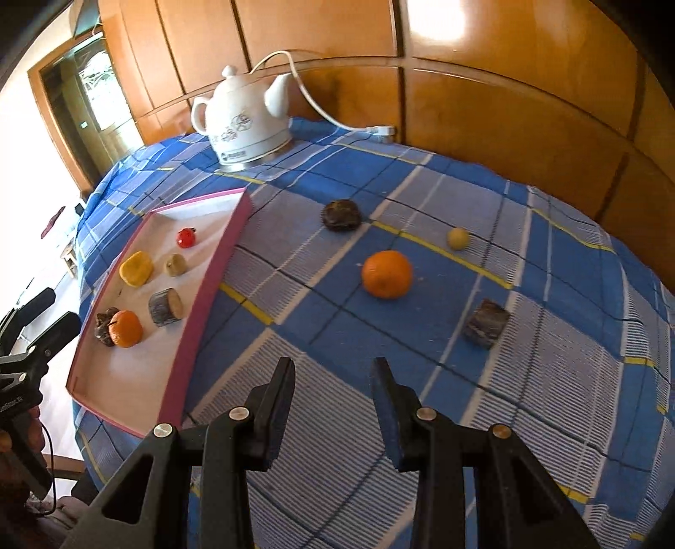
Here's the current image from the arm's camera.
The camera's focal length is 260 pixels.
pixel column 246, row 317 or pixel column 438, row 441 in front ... pixel column 438, row 441
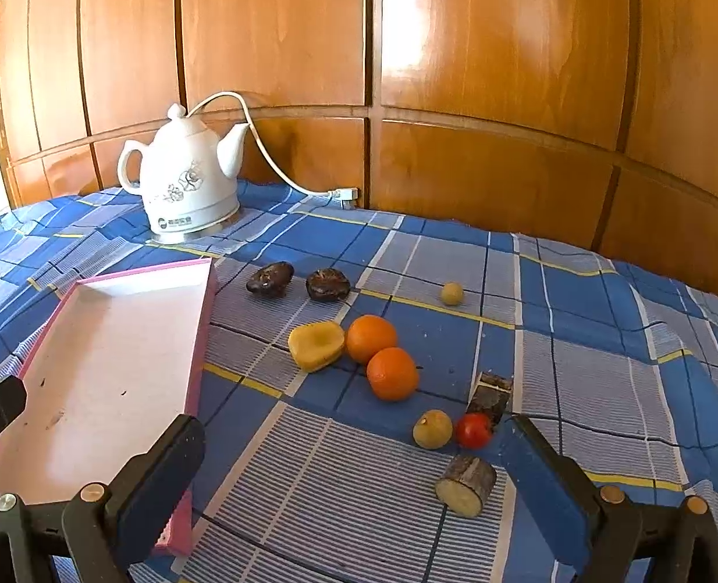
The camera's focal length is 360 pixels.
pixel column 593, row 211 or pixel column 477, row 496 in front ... pixel column 477, row 496
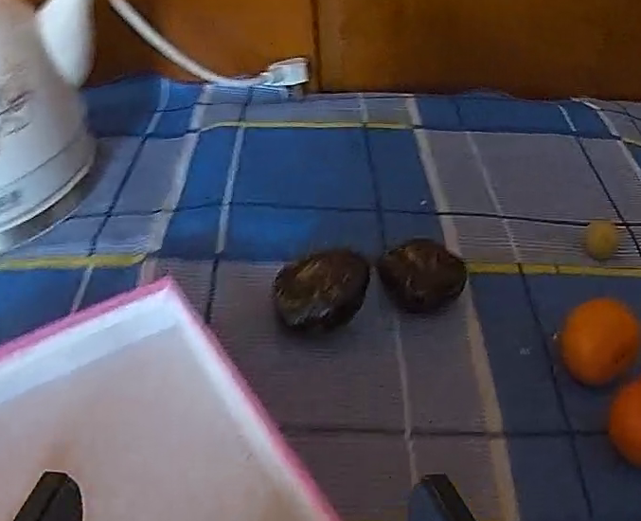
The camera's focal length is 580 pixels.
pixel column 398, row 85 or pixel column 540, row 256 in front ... pixel column 540, row 256
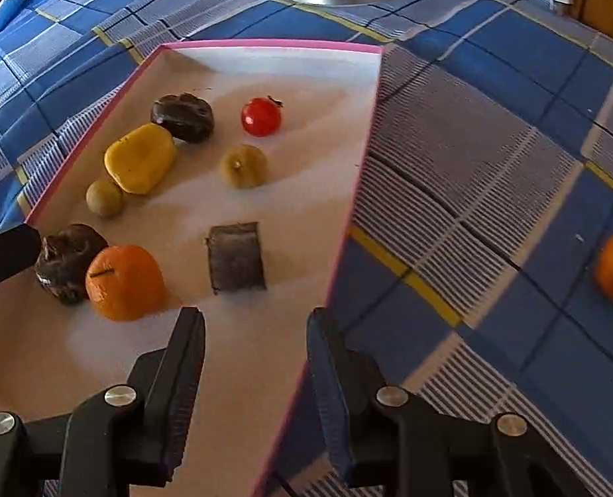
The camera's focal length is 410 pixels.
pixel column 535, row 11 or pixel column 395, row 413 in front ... pixel column 395, row 413
